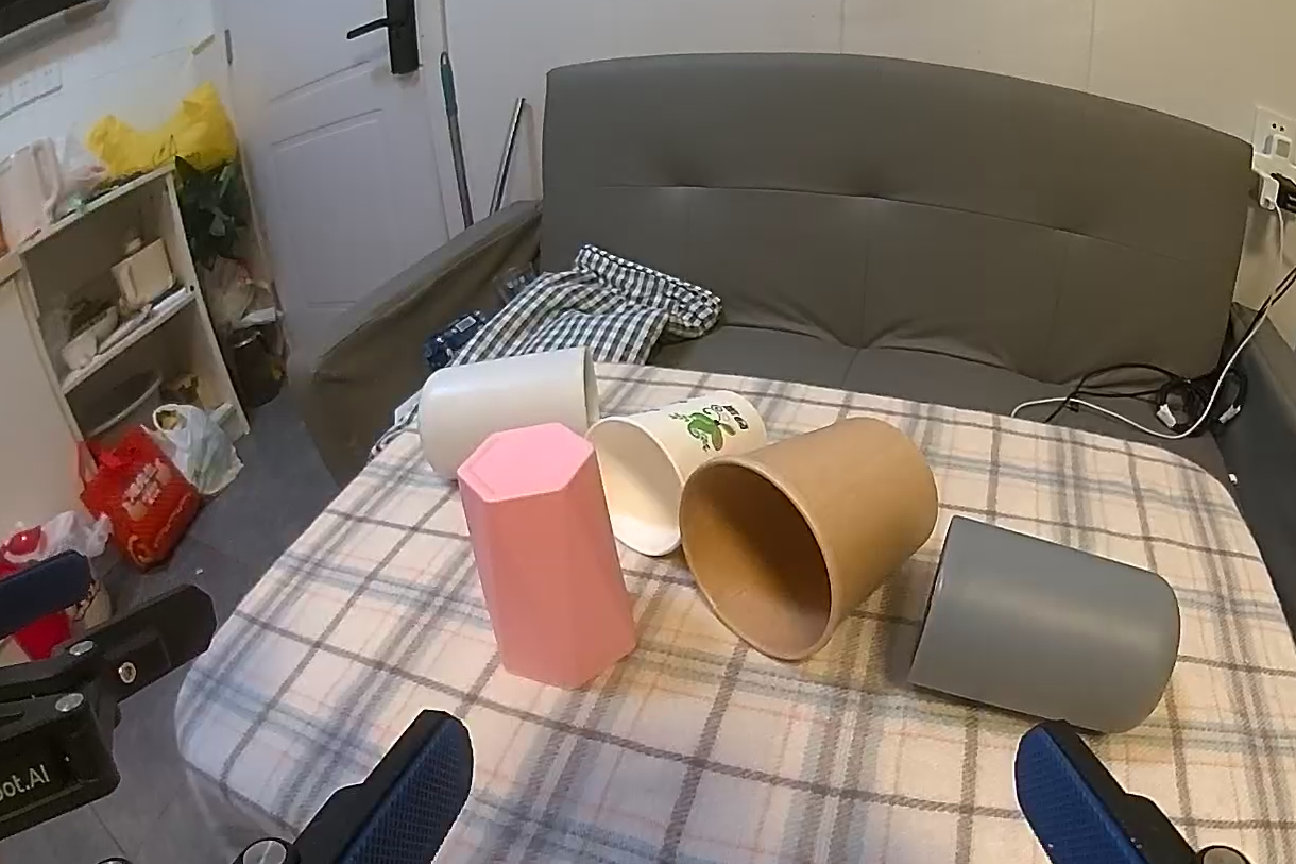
Prompt: If columns are counted from the image's left edge, is the brown cup at (850, 513)'s column number minus the pink hexagonal cup at (531, 485)'s negative or positive?
(A) negative
(B) positive
Response: (B) positive

Prompt: From the viewpoint of someone standing in front of the camera but facing toward the lens, on which side, right or left, does the white paper cup at (466, 403) sit relative to the brown cup at (850, 513)?
(A) left
(B) right
Response: (B) right

